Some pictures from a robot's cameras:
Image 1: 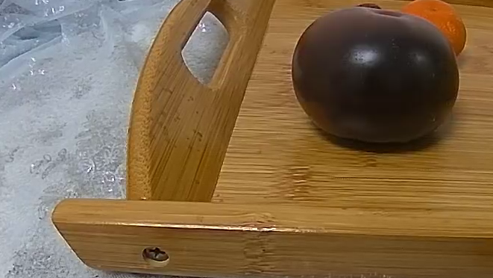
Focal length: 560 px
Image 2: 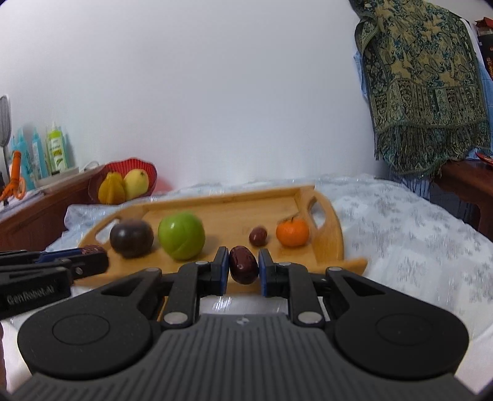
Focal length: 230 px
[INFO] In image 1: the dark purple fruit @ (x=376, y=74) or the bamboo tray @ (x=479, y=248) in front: The bamboo tray.
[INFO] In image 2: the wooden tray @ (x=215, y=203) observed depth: 44.8 cm.
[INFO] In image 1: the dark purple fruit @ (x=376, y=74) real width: 6.5 cm.
